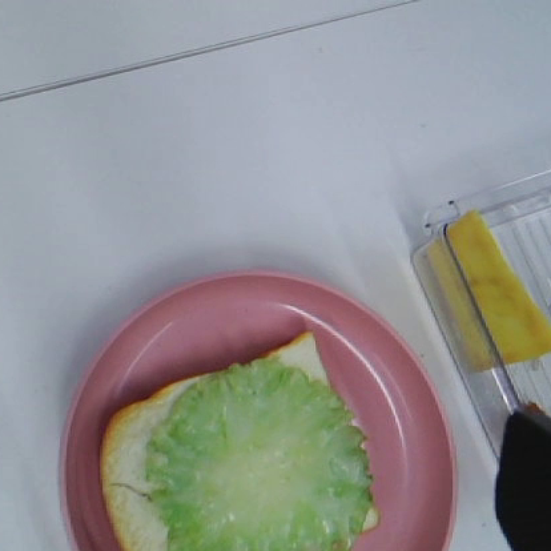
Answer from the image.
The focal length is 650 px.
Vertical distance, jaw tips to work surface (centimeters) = 24.8
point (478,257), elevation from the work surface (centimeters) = 7.0
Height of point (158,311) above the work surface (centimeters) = 2.5
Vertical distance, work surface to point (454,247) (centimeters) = 5.4
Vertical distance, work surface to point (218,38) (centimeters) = 0.0
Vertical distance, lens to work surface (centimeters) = 37.0
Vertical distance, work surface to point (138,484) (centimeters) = 2.5
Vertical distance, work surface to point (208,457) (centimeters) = 2.9
